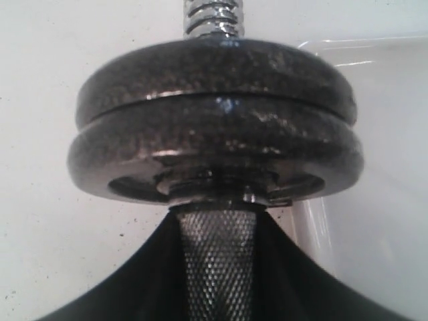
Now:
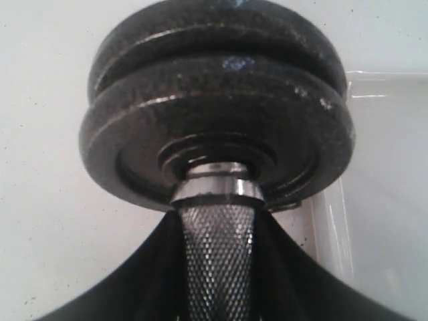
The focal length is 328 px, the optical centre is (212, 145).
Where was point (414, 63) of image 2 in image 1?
[381, 28]
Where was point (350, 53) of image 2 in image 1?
[317, 23]
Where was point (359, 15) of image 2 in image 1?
out of view
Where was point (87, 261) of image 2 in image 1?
[65, 251]
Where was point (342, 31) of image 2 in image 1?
[308, 2]
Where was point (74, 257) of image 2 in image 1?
[52, 248]
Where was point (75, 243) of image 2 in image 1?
[51, 235]
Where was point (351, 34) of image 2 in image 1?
[317, 4]
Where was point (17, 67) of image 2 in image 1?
out of view
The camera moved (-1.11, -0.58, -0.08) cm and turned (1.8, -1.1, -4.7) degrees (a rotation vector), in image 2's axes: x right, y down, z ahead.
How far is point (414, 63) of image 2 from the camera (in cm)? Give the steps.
In image 1: (381, 28)
Lens distortion: small
Corrected for the turn = (381, 28) rotated by (-1.8, 1.1, 4.7) degrees = (396, 53)
Shift in x = 396 - 414 = -18 px
Pixels from centre = 396 - 212 = 184 px
Depth = (focal length * move right - pixels from centre * move ahead) / shift = (328 * (-1.11) - 184 * (-0.08)) / (-18) = (-364.08 - (-14.72)) / (-18) = -349.36 / (-18) = 19.4 cm
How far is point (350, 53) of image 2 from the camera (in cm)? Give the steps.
In image 1: (317, 23)
Lens distortion: small
Corrected for the turn = (317, 23) rotated by (-1.8, 1.1, 4.7) degrees = (332, 43)
Shift in x = 332 - 350 = -18 px
Pixels from centre = 332 - 212 = 120 px
Depth = (focal length * move right - pixels from centre * move ahead) / shift = (328 * (-1.11) - 120 * (-0.08)) / (-18) = (-364.08 - (-9.6)) / (-18) = -354.48 / (-18) = 19.7 cm
